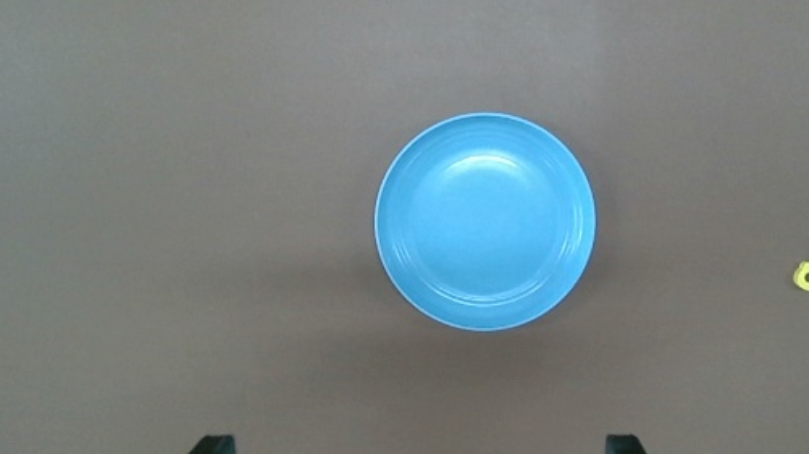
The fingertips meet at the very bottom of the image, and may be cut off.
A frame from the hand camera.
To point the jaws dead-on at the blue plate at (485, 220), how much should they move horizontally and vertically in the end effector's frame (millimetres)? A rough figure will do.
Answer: Right 31mm; up 18mm.
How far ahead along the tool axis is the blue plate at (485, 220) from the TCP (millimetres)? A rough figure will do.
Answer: 416mm.
